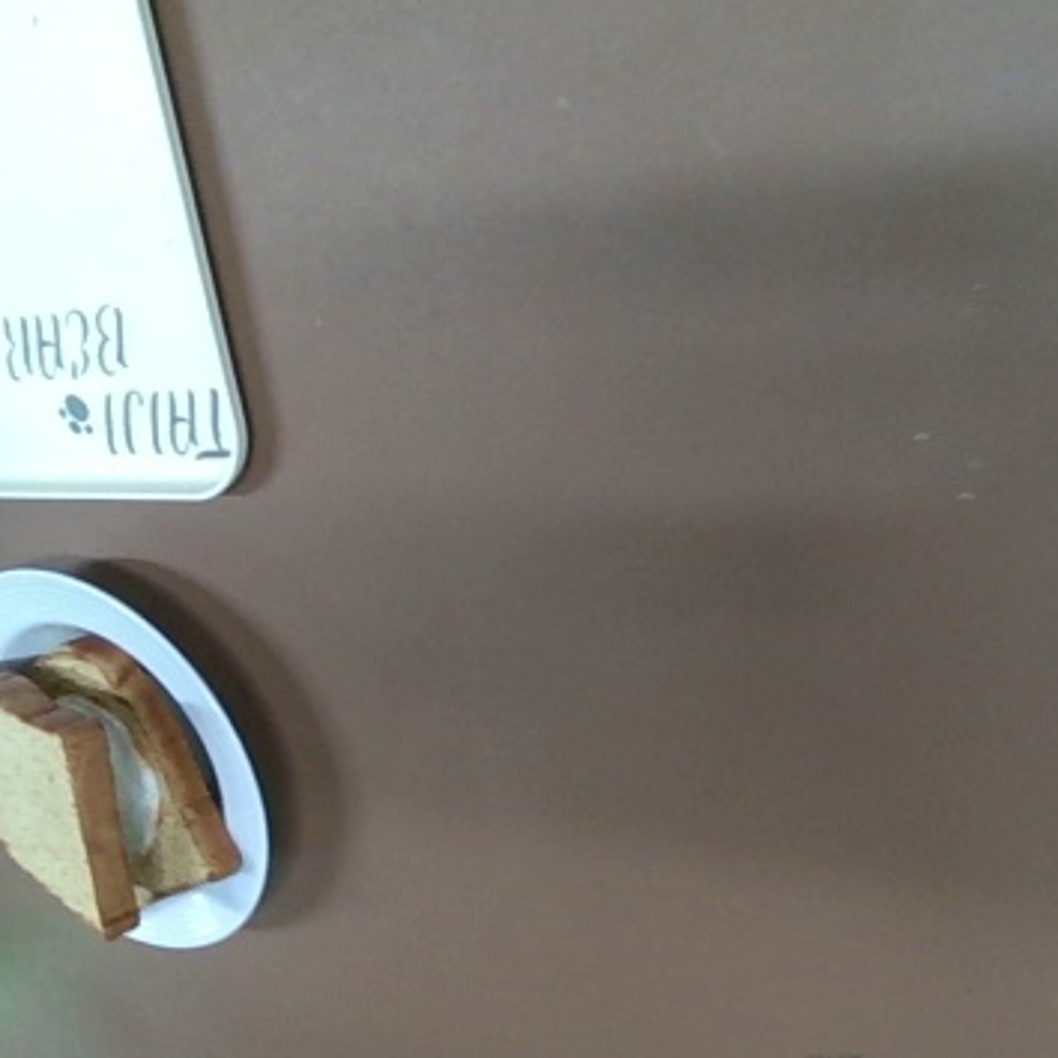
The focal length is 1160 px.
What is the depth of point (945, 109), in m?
0.338
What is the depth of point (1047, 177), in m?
0.334
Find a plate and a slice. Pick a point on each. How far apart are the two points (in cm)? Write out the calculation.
Plate: pixel (22, 614), depth: about 57.6 cm
Slice: pixel (34, 754), depth: about 54.9 cm
Offset across the image: about 7.1 cm
Depth offset = 57.6 - 54.9 = 2.7 cm
Straight-line distance = sqrt(offset across the image^2 + depth offset^2) = sqrt(7.1^2 + 2.7^2) = 7.6 cm
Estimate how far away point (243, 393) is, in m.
0.495
